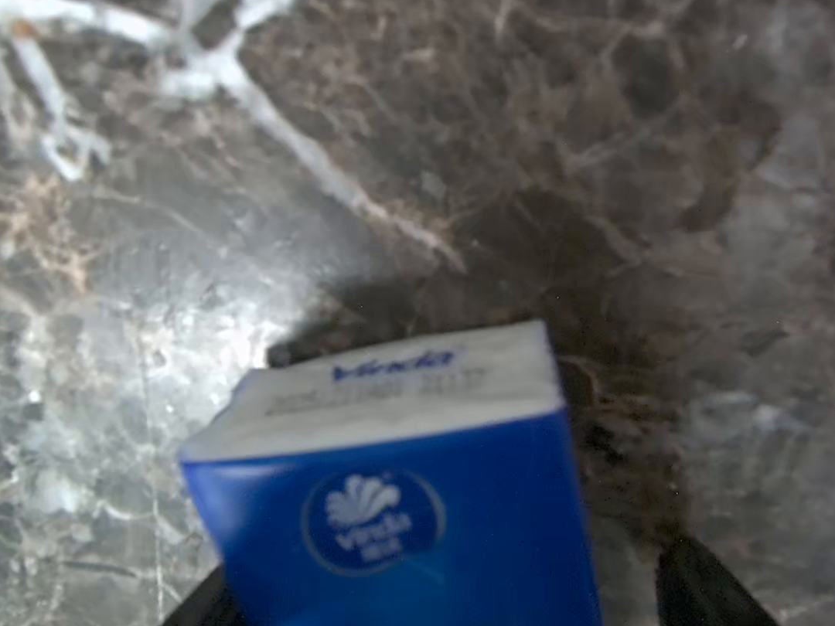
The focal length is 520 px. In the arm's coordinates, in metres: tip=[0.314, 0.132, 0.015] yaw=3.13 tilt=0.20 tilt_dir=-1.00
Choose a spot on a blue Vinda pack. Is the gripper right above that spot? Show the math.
Blue Vinda pack: at (408, 533)
Where the gripper would land: (464, 559)
Offset right in the image ≈ -0.005 m
Offset up in the image ≈ 0.026 m
Image right, in the arm's axes = (cos(yaw), sin(yaw)) = (cos(3.13), sin(3.13)) = (-1.000, 0.012)
Image up, in the arm's axes = (-sin(yaw), cos(yaw)) = (-0.012, -1.000)
Move = offset right × image right + offset up × image up = -0.005 × (-1.000, 0.012) + 0.026 × (-0.012, -1.000) = (0.005, -0.026) m
New position = tip + move = (0.314, 0.132) + (0.005, -0.026) = (0.319, 0.106) m
Distance to move = √(0.005² + (-0.026)²) = 0.026 m
Lined up (within 0.02 m)? 0.026 ≥ 0.02, so no
